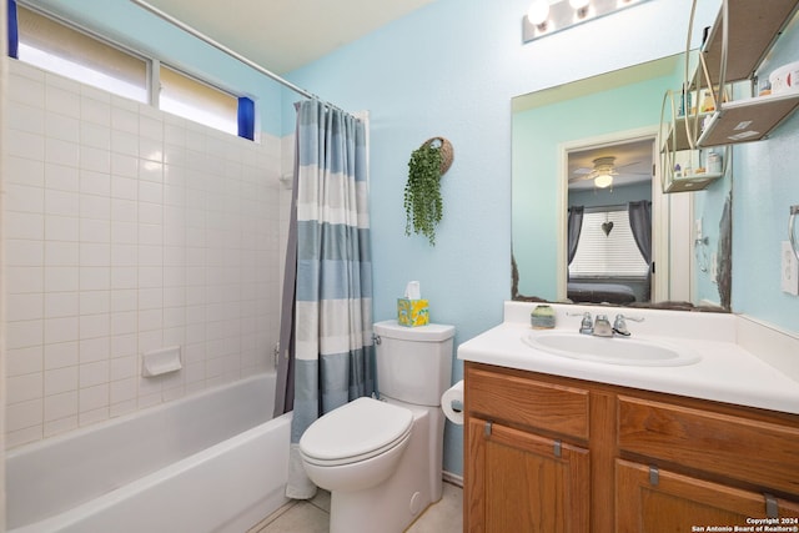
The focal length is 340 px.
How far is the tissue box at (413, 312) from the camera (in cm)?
171.1
